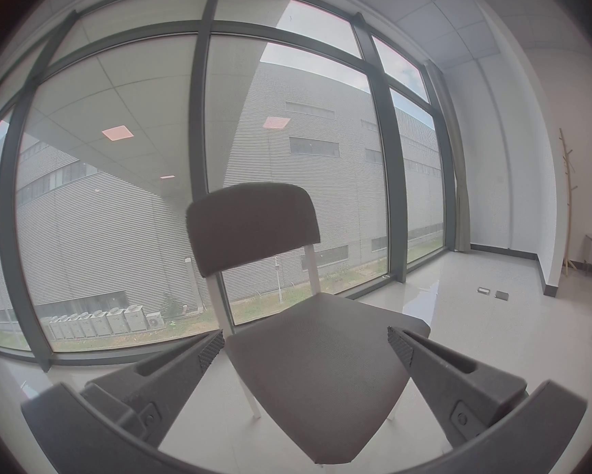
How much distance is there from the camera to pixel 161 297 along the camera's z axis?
0.739 meters

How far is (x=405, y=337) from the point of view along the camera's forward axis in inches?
2.83

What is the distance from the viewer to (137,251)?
0.680 metres

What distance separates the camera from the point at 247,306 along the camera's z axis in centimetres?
100.7

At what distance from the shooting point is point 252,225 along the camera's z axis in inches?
17.39

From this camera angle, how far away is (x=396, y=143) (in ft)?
4.232

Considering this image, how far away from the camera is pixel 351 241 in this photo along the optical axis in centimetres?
132.2

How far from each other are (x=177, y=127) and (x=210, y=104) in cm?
25.8

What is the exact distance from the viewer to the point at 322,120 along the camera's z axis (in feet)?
3.686

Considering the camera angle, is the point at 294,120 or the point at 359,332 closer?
the point at 359,332

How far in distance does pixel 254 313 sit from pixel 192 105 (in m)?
1.198

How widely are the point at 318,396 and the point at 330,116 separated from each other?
149.4 centimetres

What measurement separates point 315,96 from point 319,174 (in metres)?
0.607

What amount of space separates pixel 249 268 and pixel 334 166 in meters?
0.899

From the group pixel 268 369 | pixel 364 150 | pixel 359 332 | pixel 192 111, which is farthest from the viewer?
pixel 364 150

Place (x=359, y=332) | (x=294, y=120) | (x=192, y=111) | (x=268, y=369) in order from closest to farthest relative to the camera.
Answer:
(x=268, y=369)
(x=359, y=332)
(x=192, y=111)
(x=294, y=120)

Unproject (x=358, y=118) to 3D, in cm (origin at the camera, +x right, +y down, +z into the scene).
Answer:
(52.3, -99.9, 127.9)

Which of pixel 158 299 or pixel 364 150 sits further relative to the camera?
pixel 364 150

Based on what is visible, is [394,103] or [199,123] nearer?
[199,123]

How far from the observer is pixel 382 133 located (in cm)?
136.5

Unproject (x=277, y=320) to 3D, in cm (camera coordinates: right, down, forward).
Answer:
(-5.1, 21.9, 43.5)

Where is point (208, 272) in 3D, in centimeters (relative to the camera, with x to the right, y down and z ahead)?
(-20.2, 8.2, 38.1)

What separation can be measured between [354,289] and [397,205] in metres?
0.822
